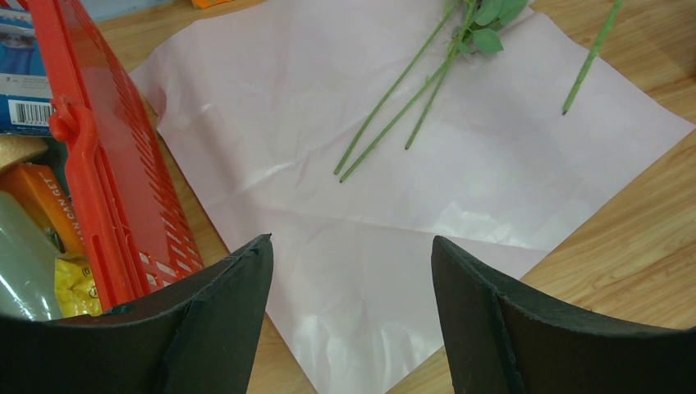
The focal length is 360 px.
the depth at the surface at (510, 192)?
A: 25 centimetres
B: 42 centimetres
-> B
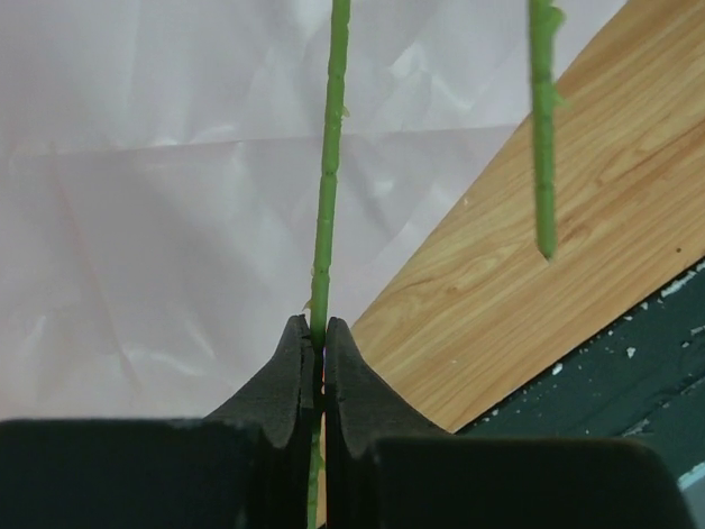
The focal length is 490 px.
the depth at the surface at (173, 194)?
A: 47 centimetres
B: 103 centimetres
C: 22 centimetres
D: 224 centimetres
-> C
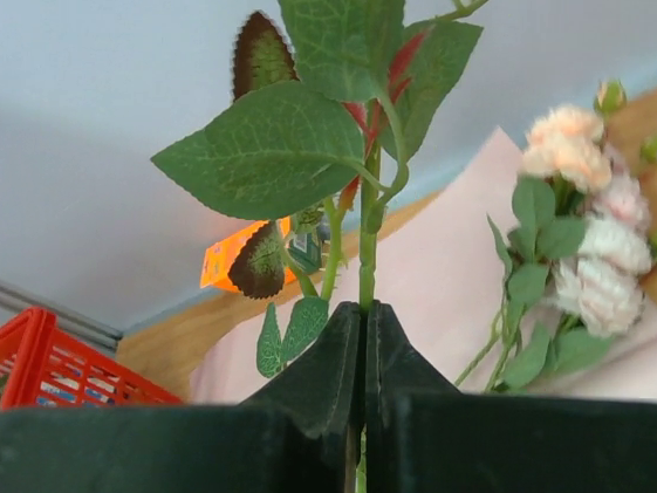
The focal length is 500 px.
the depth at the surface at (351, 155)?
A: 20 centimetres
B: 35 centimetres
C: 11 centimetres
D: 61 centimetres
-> C
